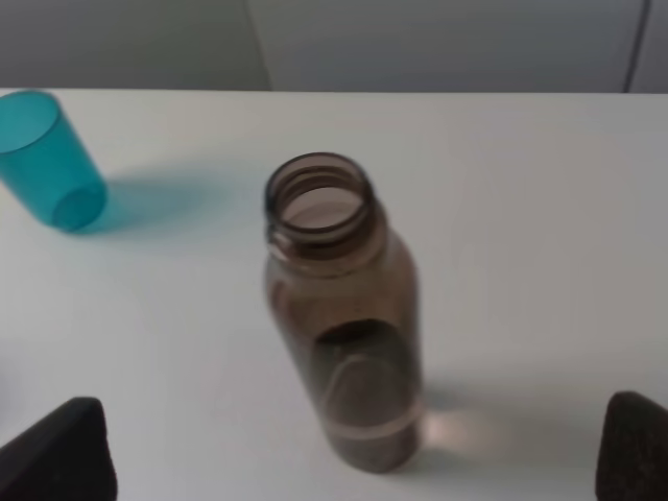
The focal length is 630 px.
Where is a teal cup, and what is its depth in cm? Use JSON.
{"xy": [47, 157], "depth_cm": 47.2}
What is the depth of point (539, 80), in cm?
67.2
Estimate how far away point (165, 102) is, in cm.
60.6
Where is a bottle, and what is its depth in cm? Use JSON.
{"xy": [344, 313], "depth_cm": 25.4}
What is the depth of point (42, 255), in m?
0.519
